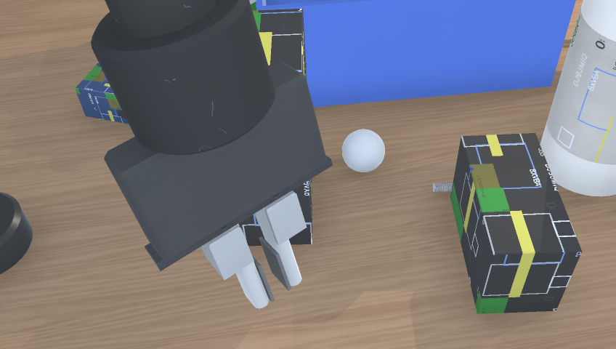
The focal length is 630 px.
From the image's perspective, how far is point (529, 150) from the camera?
49.6cm

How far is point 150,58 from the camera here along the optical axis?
25.1 centimetres

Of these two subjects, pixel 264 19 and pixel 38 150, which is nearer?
pixel 264 19

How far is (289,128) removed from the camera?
1.069 feet

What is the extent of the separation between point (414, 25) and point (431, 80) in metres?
0.072

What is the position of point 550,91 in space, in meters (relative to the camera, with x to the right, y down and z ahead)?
(0.255, -0.087, 0.664)

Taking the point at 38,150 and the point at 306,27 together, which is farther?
the point at 38,150

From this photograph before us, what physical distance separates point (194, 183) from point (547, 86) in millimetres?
484

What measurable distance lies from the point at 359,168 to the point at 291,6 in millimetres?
160

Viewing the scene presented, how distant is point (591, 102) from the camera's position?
501mm

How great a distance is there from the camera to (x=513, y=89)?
66.8 cm

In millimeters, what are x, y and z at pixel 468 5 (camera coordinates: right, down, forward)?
(150, -158, 590)

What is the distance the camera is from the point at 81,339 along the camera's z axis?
484mm

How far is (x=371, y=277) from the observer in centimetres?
51.2

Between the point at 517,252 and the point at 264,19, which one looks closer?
the point at 517,252

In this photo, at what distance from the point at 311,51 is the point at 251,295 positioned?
1.006ft

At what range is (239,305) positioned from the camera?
0.499 metres
